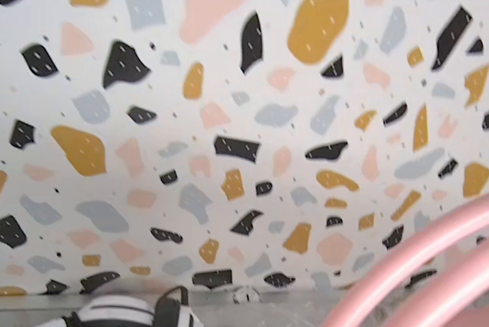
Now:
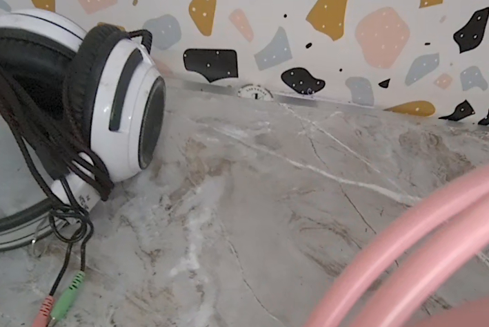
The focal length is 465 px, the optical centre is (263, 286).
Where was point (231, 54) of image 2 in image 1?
[228, 272]
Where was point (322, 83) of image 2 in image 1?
[293, 279]
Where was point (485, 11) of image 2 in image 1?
[401, 227]
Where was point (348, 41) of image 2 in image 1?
[311, 254]
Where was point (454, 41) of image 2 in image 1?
[383, 244]
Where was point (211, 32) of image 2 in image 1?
[214, 261]
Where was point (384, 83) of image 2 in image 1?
[337, 273]
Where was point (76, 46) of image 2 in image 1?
[151, 322]
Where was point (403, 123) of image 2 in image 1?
hidden
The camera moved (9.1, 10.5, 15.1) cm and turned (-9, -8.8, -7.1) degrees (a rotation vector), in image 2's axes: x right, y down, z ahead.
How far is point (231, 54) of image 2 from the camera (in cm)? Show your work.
In image 1: (228, 272)
Lens distortion: small, but non-square pixels can throw off triangulation
Depth by eye ≈ 48.2 cm
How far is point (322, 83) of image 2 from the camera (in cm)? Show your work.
In image 1: (293, 279)
Lens distortion: small, but non-square pixels can throw off triangulation
Depth by eye ≈ 51.6 cm
